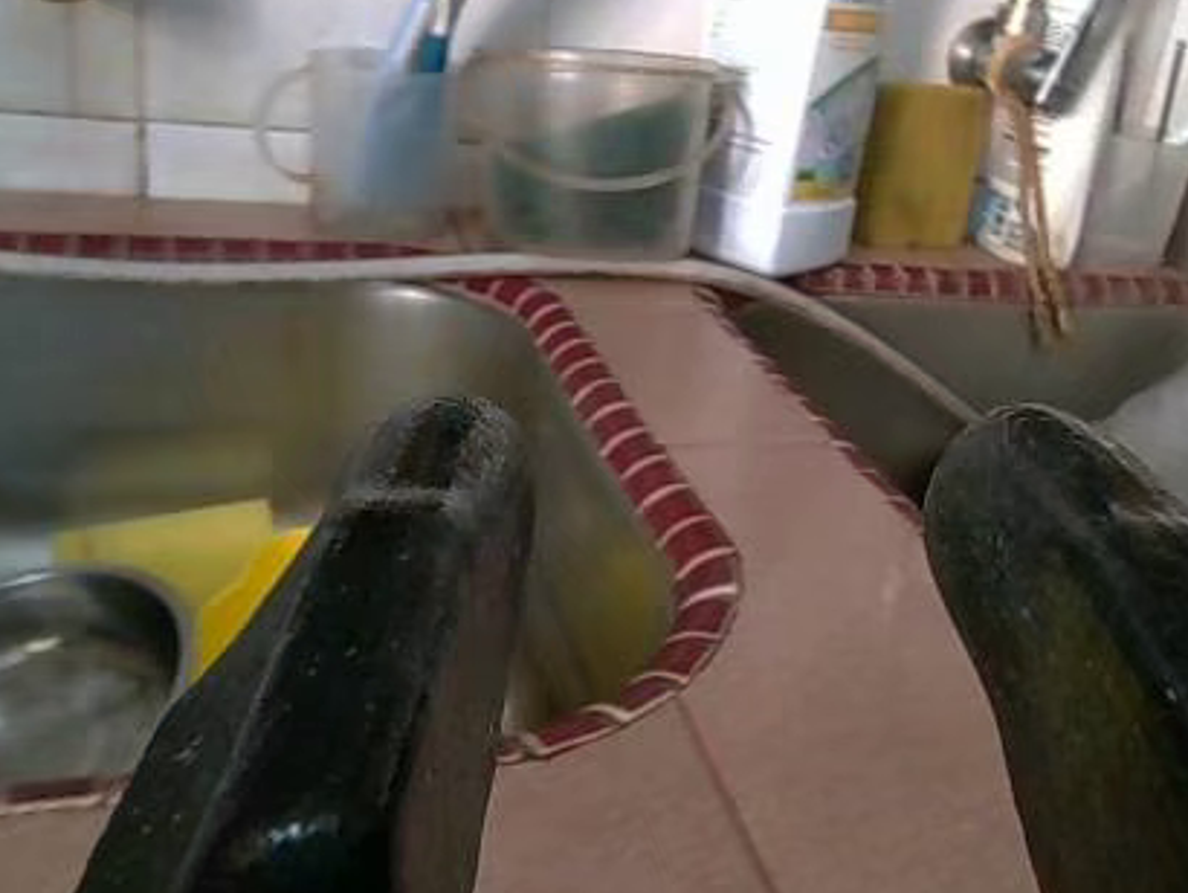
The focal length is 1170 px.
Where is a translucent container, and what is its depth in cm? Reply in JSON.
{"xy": [595, 140], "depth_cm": 49.2}
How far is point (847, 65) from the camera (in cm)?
53.7
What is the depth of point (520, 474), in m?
0.10
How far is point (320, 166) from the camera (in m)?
0.52
